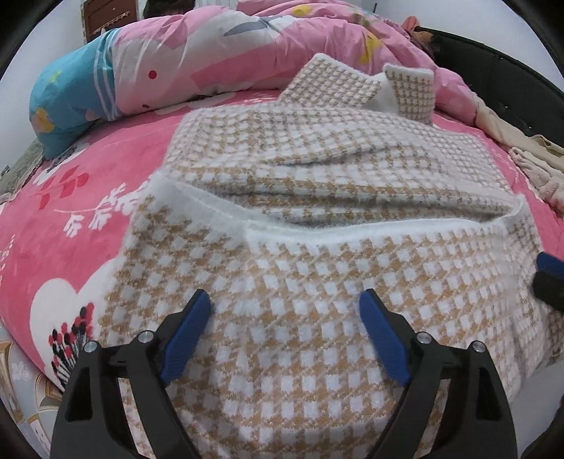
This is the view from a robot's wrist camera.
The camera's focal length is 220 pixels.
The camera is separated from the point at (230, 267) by 0.117 metres.
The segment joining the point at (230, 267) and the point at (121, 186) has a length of 0.194 metres.
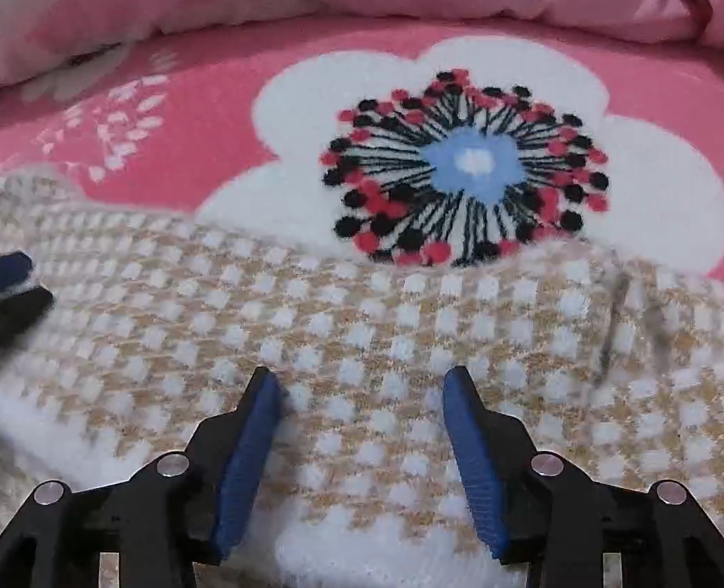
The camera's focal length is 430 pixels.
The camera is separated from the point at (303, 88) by 0.228 metres.
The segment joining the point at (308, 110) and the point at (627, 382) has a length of 0.198 metres.
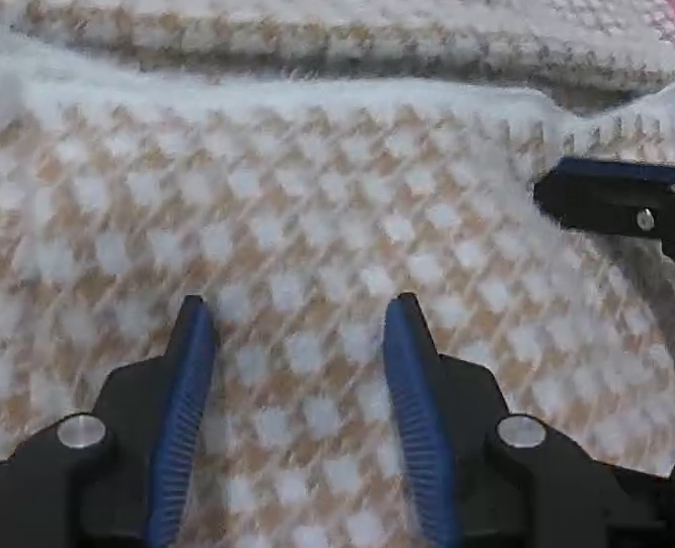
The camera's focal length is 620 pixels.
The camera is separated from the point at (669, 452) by 0.139 metres.
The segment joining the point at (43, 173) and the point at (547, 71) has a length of 0.169 metres.
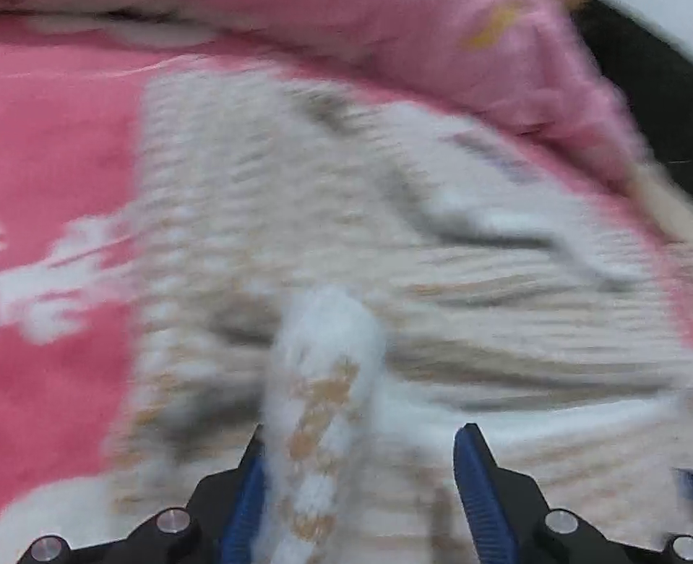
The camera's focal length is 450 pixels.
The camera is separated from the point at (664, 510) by 0.166 metres.
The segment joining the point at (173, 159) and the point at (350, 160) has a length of 0.079 metres.
